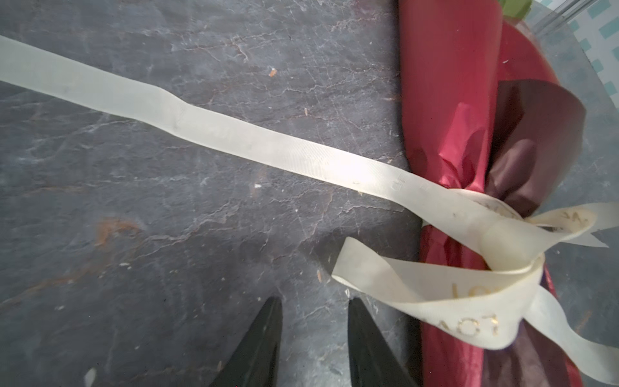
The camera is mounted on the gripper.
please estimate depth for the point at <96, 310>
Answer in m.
About 0.098 m
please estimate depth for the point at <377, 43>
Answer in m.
About 0.231 m
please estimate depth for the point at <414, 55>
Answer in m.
About 0.199 m
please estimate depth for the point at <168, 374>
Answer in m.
About 0.100 m
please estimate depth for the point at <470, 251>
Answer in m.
About 0.132 m
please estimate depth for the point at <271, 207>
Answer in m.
About 0.139 m
